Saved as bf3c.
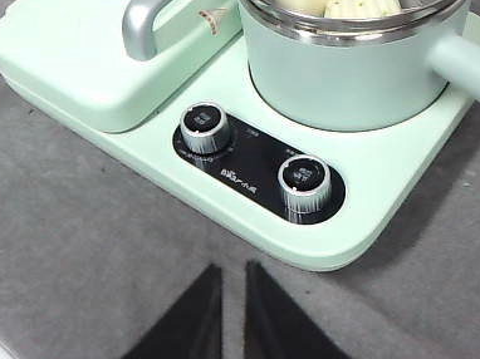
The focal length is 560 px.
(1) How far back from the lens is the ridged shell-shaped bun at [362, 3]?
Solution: 36.5 cm
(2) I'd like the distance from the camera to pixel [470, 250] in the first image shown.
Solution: 39.2 cm
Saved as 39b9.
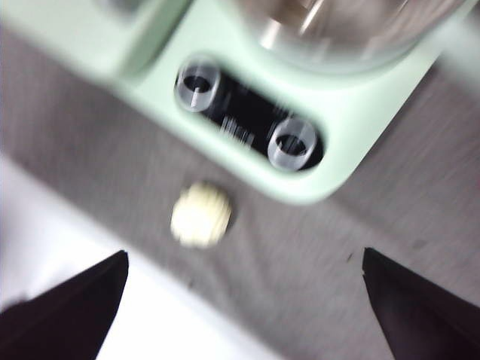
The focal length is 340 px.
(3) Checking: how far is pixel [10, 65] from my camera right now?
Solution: 36.3 cm
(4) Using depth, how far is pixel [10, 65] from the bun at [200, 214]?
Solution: 26.2 cm
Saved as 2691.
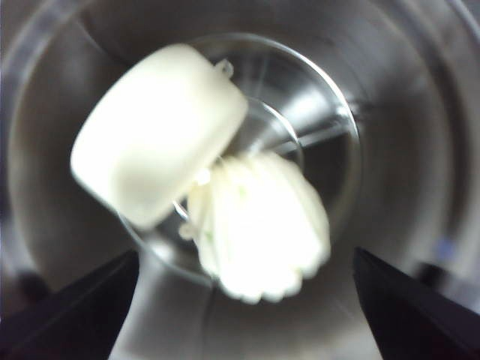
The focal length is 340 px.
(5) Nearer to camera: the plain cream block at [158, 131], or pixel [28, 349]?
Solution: Pixel [28, 349]
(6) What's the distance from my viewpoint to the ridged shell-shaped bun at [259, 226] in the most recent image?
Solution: 14.9 cm
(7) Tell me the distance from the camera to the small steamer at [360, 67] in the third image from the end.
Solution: 33.9 cm
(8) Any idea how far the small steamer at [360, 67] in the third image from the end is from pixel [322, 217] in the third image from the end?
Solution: 9.5 cm
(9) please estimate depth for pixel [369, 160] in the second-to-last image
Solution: 31.0 cm
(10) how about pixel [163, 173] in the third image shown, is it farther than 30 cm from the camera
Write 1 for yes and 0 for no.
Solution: 0
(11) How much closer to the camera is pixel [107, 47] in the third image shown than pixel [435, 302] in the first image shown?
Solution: 21.1 cm
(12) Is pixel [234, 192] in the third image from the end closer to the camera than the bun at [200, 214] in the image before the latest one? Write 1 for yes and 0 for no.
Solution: 0
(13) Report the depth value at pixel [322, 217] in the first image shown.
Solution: 35.5 cm
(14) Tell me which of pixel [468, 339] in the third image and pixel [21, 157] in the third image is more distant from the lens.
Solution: Pixel [21, 157] in the third image
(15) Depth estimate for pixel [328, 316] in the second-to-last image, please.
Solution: 32.5 cm
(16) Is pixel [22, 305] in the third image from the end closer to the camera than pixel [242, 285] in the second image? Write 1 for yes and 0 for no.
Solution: 0
